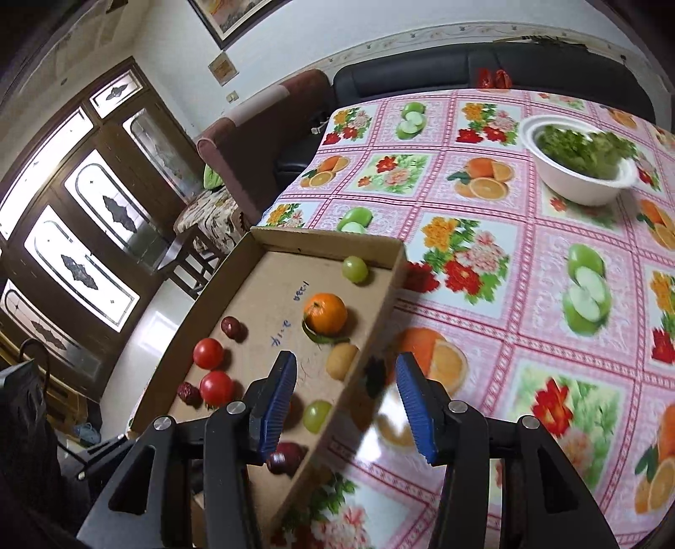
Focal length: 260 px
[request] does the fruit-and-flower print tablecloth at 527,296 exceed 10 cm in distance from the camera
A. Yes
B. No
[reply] A
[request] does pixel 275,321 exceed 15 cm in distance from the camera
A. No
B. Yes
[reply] B
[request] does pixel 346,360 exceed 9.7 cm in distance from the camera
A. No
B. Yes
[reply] B
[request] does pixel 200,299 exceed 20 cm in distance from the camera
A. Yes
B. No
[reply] A
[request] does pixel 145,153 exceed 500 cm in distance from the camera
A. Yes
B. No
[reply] B
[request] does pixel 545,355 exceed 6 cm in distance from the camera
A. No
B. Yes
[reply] B
